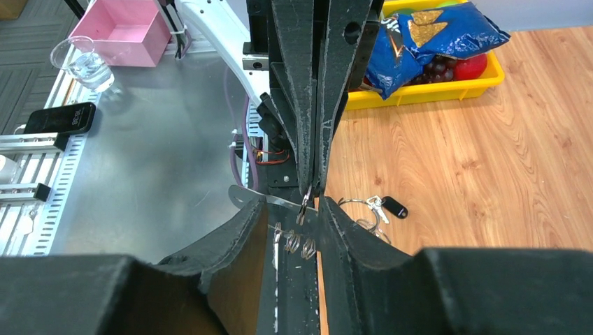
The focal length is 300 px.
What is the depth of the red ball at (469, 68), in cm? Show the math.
Physical size ≈ 6.4 cm
Edges: (454, 73), (486, 64)
Apparent size = √((486 − 454)² + (73 − 64)²) = 33 px
Depth = focal length × physical size / apparent size = 300 × 6.4 / 33 = 58.2 cm
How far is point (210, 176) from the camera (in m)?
0.562
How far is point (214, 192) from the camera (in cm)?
54.7
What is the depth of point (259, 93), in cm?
44.3
